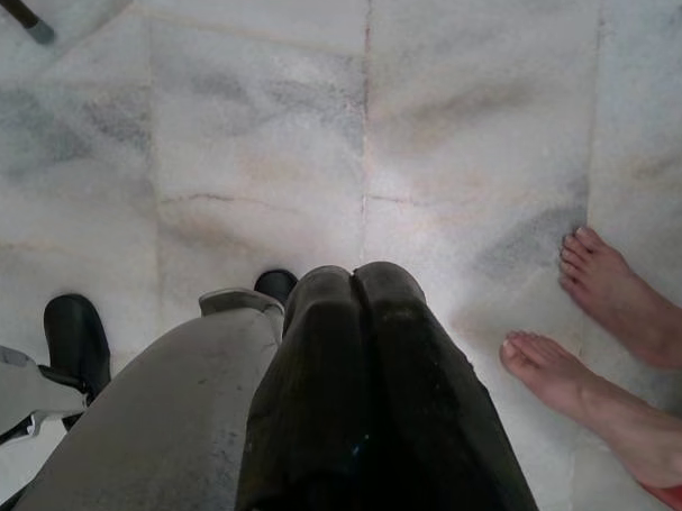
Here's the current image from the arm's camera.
Query: Find the distance between the spot at pixel (279,124) and the spot at pixel (57,70). (in centimeters)
Result: Approximately 28.9cm.
Query: Find the distance between the spot at pixel (67,142) and the spot at pixel (467,84). (in centimeters)
Result: Approximately 53.2cm.
Query: Find the distance between the spot at pixel (72,75) and the spot at pixel (148,290). (in centimeters)
Result: Approximately 29.3cm.
Query: Less than 30cm from the camera: is that where the spot at pixel (253,88) is?
Result: Nope.
Query: What depth would a depth sensor at the camera report for the spot at pixel (72,75)? (in centimeters)
Result: Approximately 57.5cm.
